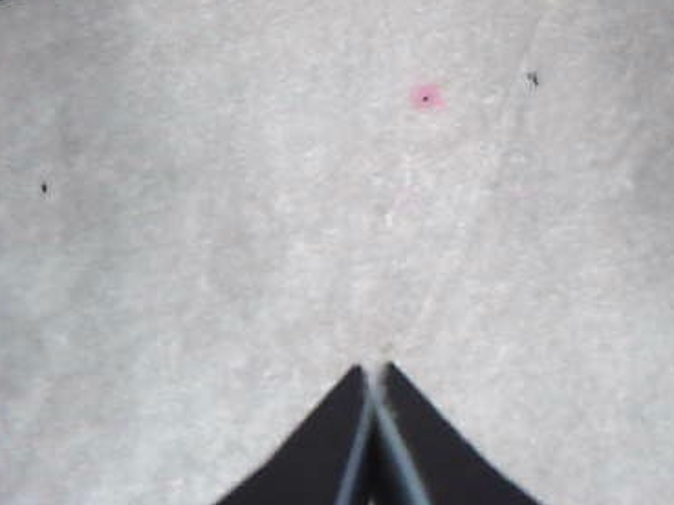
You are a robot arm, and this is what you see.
Along the camera's viewing axis, point (138, 399) is 313 mm out.
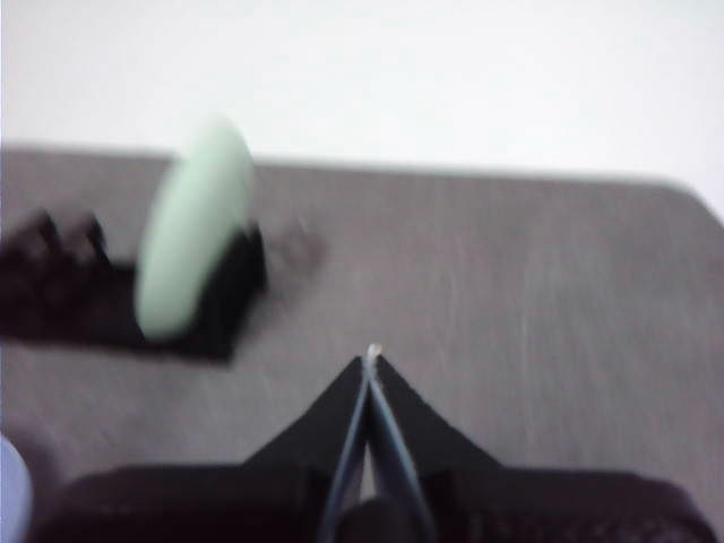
Along the camera's viewing axis, point (32, 127) is 786 mm out.
